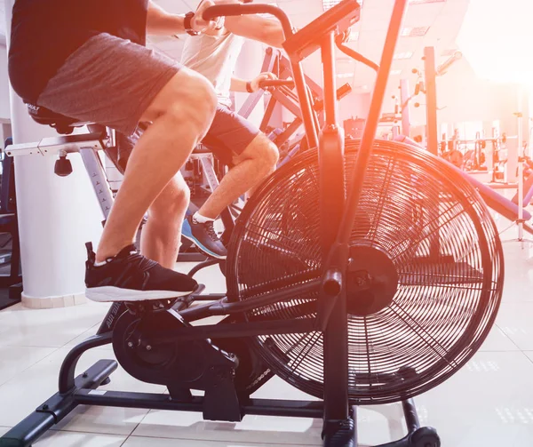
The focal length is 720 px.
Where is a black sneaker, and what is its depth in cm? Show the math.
Position in the image: (133, 279)
Edges: (85, 274), (197, 285)
Size in pixels = √((197 − 85)² + (285 − 274)²) = 113 px
True size ≈ 28.4 cm
Depth = focal length × true size / size in pixels = 720 × 28.4 / 113 = 181.0 cm
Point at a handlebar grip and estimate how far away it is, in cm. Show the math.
Position in the image: (277, 83)
Edges: (259, 83), (293, 83)
Size in pixels = 293 − 259 = 34 px
True size ≈ 12.9 cm
Depth = focal length × true size / size in pixels = 720 × 12.9 / 34 = 273.2 cm
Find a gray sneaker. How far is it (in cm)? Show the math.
Position in the image: (203, 237)
Edges: (184, 220), (225, 257)
Size in pixels = √((225 − 184)² + (257 − 220)²) = 55 px
True size ≈ 23.5 cm
Depth = focal length × true size / size in pixels = 720 × 23.5 / 55 = 307.6 cm
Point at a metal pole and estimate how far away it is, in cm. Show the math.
Position in the image: (327, 238)
Edges: (330, 35), (330, 427)
Size in pixels = 427 − 35 = 392 px
True size ≈ 95.3 cm
Depth = focal length × true size / size in pixels = 720 × 95.3 / 392 = 175.0 cm
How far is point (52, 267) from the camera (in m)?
3.47
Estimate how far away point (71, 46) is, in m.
1.78
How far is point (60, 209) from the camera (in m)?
3.46
